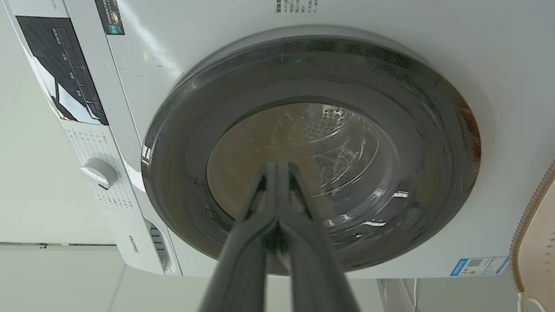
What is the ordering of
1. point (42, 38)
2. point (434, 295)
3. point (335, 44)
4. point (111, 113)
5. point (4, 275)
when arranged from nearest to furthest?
point (335, 44) < point (42, 38) < point (111, 113) < point (434, 295) < point (4, 275)

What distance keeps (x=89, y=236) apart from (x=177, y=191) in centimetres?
113.3

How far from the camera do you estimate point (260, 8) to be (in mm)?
369

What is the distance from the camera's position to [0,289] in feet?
4.171

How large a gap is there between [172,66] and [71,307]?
1234 mm

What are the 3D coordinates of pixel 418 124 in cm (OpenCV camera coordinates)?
(18.1, -4.1, 42.7)

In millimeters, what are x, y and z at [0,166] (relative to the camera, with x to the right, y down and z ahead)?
(-994, 38, 1139)

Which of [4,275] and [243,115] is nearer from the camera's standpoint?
[243,115]

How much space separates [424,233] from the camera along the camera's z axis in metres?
0.569

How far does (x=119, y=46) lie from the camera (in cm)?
39.7

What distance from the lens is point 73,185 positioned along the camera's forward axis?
1.196 metres

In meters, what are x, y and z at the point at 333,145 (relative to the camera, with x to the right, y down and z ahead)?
(0.094, -0.018, 0.565)

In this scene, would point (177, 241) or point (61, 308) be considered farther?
point (61, 308)

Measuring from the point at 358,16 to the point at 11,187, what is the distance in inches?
55.21

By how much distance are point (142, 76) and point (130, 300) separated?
1102 mm

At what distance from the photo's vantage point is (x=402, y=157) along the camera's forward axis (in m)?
0.490

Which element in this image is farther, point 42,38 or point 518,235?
point 518,235

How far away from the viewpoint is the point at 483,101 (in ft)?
1.470

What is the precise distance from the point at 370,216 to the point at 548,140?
0.968 feet

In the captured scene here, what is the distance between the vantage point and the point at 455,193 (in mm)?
499

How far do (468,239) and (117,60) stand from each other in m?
0.682

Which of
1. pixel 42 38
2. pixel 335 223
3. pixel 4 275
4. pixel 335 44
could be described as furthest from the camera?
pixel 4 275

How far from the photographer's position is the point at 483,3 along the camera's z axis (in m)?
0.368
